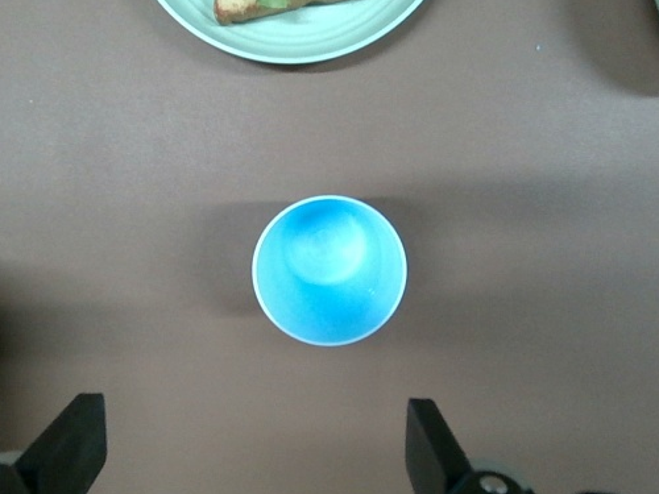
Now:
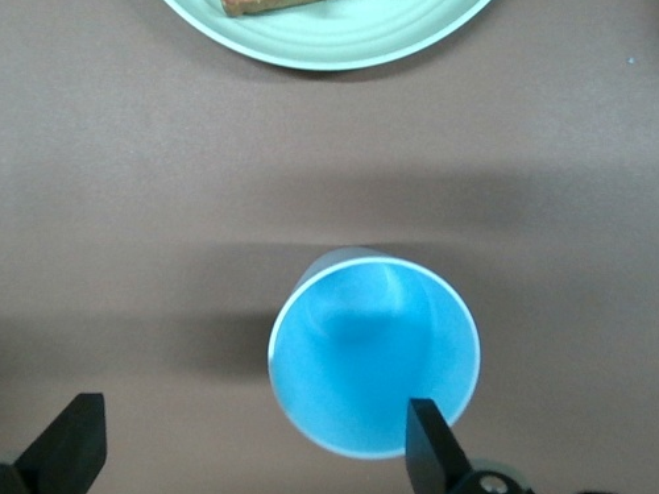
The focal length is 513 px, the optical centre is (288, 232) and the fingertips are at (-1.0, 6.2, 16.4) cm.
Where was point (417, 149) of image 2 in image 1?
[372, 123]
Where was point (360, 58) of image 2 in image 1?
[323, 53]
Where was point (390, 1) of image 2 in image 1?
[346, 9]
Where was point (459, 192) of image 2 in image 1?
[407, 157]
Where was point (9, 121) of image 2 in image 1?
[54, 112]
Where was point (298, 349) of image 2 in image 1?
[285, 287]
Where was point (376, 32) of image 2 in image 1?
[335, 32]
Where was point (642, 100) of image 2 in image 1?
[549, 79]
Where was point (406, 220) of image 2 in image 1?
[366, 180]
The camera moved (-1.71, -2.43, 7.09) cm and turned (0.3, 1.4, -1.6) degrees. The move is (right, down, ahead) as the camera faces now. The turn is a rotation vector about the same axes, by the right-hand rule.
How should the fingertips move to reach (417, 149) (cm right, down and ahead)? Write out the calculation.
Same point in image 1: (372, 123)
Lens distortion: small
Corrected for the turn = (372, 123) rotated by (-0.3, -1.4, 1.6) degrees = (362, 128)
Shift in x = 362 - 417 = -55 px
Pixels from centre = 362 - 288 = 74 px
Depth = (focal length × move right - pixels from centre × move ahead) / shift = (513 × (-1.71) - 74 × 7.09) / (-55) = (-877.23 - 524.66) / (-55) = -1401.89 / (-55) = 25.5 cm
Right of the camera = (x - centre x) × depth / focal length = (417 - 288) × 25.5 / 513 = 6.4 cm
Down from the camera = (y - centre y) × depth / focal length = (149 - 232) × 25.5 / 513 = -4.1 cm
From the fingertips = (right, down, depth) - fingertips = (6.4, -4.1, 25.5) - (-1.0, 6.2, 16.4) = (7.4, -10.3, 9.1) cm
Between the fingers? no
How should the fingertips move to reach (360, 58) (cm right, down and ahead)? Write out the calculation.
Same point in image 1: (323, 53)
Lens distortion: small
Corrected for the turn = (323, 53) rotated by (-0.3, -1.4, 1.6) degrees = (315, 57)
Shift in x = 315 - 360 = -45 px
Pixels from centre = 315 - 288 = 27 px
Depth = (focal length × move right - pixels from centre × move ahead) / shift = (513 × (-1.71) - 27 × 7.09) / (-45) = (-877.23 - 191.43) / (-45) = -1068.66 / (-45) = 23.7 cm
Right of the camera = (x - centre x) × depth / focal length = (360 - 288) × 23.7 / 513 = 3.3 cm
Down from the camera = (y - centre y) × depth / focal length = (58 - 232) × 23.7 / 513 = -8.0 cm
From the fingertips = (right, down, depth) - fingertips = (3.3, -8.0, 23.7) - (-1.0, 6.2, 16.4) = (4.3, -14.2, 7.3) cm
Between the fingers? no
